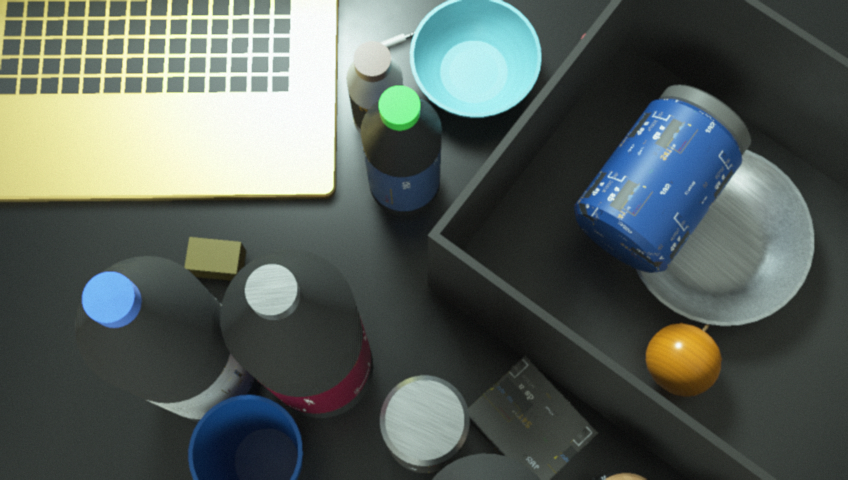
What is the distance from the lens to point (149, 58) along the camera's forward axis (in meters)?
0.982

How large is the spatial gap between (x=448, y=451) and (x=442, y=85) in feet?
1.166

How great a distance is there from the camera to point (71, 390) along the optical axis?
36.13 inches

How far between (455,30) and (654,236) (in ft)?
0.951

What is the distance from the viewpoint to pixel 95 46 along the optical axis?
985 millimetres

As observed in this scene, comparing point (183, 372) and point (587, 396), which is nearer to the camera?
point (183, 372)

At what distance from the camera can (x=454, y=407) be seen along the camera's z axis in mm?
792

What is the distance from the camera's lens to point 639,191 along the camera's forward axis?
0.830m

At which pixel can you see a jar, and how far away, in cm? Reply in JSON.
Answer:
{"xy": [663, 178], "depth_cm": 83.1}

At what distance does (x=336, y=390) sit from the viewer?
2.570ft

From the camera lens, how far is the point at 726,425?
90.6 centimetres

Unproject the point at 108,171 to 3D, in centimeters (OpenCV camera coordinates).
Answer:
(-28.0, -6.1, 95.5)

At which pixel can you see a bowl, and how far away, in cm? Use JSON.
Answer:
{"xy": [475, 57], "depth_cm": 99.1}

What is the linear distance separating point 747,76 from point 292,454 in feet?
1.631

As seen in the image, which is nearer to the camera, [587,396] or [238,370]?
[238,370]

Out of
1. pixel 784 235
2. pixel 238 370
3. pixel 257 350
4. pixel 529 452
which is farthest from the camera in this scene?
pixel 784 235

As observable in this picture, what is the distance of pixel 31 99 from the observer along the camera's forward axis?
3.192ft

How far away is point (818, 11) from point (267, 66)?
0.514 meters

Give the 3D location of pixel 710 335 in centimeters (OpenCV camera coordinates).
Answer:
(24.6, 8.2, 92.5)
